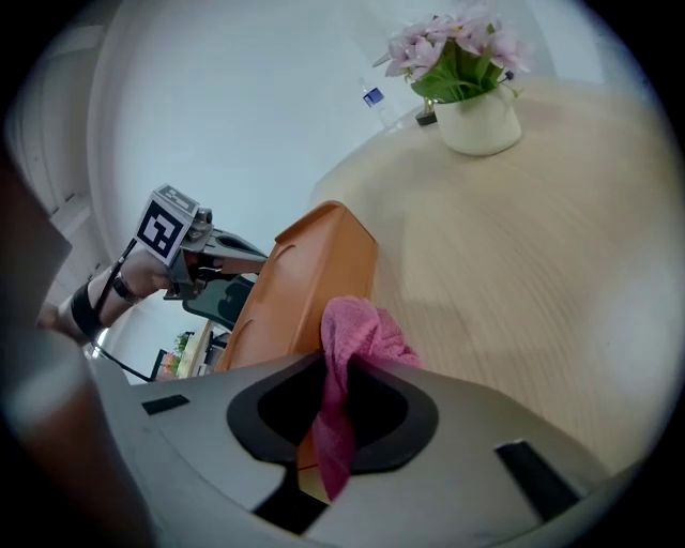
Question: I'd like the distance from the camera to the cloth at pixel (348, 352).
Answer: 8.8 cm

Question: Which is farther out, the spot at (423, 317) or the spot at (374, 177)?
Answer: the spot at (374, 177)

Question: Work out which of the spot at (353, 249) and the spot at (452, 279) is closer to the camera.
Answer: the spot at (452, 279)

Question: Camera distance of the spot at (452, 140)?
Answer: 17.4 cm

